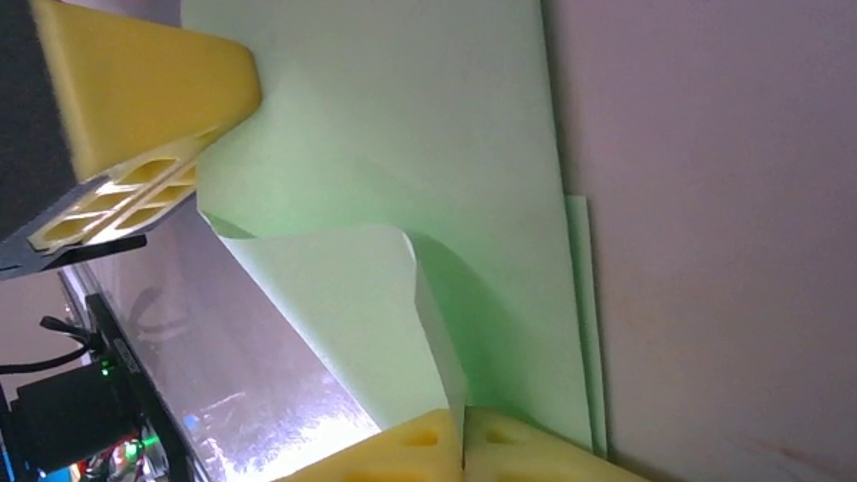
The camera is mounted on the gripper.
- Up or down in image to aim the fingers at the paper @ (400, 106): Up
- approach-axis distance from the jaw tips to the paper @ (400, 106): 0.029 metres
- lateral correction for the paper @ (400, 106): Left by 0.011 metres
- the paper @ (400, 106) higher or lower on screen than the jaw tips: Higher
